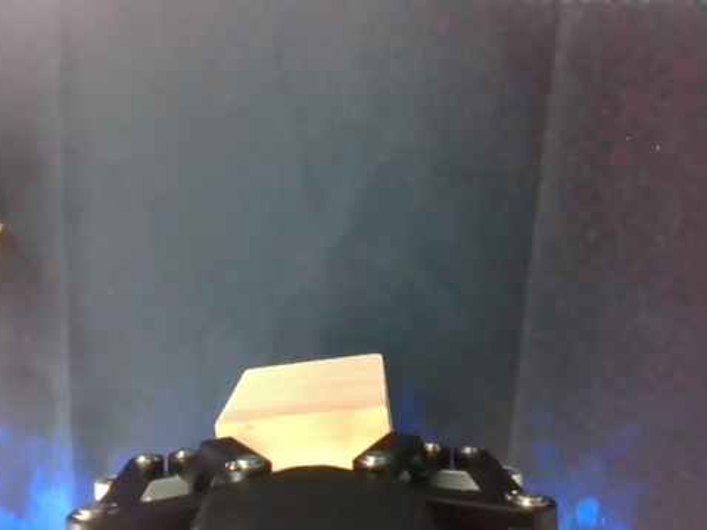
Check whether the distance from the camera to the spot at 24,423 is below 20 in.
yes
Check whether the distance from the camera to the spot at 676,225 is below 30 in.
yes
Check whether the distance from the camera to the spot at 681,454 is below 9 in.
no
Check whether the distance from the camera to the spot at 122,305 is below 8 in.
no
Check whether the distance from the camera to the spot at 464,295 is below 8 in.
no
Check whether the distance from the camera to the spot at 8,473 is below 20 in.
yes
